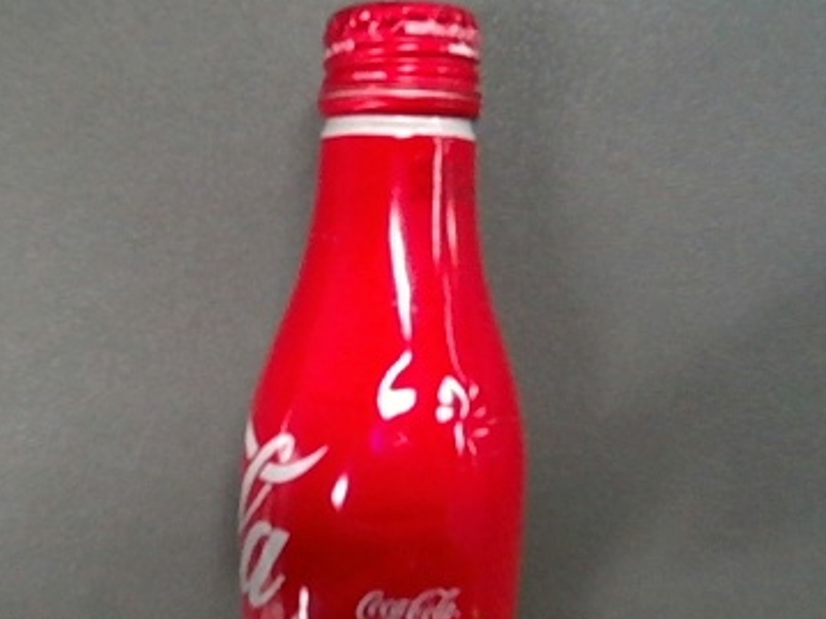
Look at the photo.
The estimated length of the red cap at pixel 396,56 is 1.0 inches.
